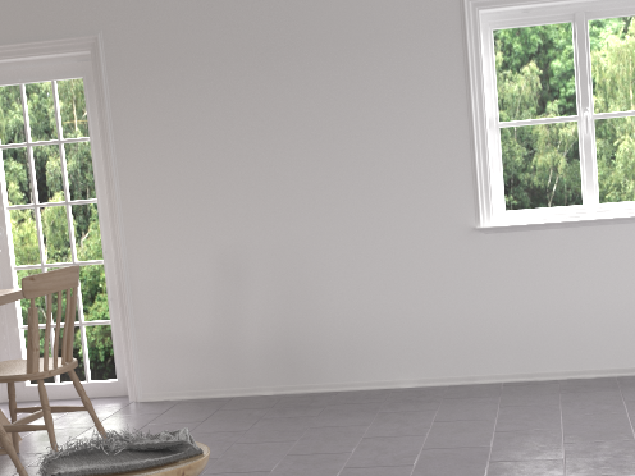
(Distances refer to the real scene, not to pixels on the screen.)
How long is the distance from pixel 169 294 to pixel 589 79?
2.61m

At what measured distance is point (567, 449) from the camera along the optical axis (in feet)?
15.2

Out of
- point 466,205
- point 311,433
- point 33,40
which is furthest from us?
point 33,40

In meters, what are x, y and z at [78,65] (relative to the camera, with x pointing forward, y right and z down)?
(6.68, -1.37, -0.99)

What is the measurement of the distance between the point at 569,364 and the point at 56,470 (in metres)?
3.60

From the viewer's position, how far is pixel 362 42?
6.15 meters

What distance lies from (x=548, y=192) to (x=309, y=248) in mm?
1356

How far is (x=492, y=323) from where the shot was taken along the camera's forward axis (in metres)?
6.12

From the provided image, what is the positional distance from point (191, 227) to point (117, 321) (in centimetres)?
81

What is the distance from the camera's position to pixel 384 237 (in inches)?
244

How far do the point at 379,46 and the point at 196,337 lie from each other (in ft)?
6.28

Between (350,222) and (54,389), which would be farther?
(54,389)

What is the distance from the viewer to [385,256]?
6.21 m

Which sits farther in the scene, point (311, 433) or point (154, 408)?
point (154, 408)

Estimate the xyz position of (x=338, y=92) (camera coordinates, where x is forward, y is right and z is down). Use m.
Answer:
(6.20, 0.12, -0.78)

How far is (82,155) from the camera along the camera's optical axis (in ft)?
22.1

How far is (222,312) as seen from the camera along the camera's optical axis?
6421 mm

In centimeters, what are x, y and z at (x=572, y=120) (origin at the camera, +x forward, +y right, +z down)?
(615, 139, -64)

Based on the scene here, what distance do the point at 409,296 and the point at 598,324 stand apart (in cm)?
103

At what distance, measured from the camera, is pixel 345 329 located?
248 inches

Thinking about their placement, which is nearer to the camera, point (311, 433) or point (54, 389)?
point (311, 433)

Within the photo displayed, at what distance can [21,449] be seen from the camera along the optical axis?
18.4 feet

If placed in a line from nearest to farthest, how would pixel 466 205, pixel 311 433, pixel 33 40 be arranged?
pixel 311 433 → pixel 466 205 → pixel 33 40
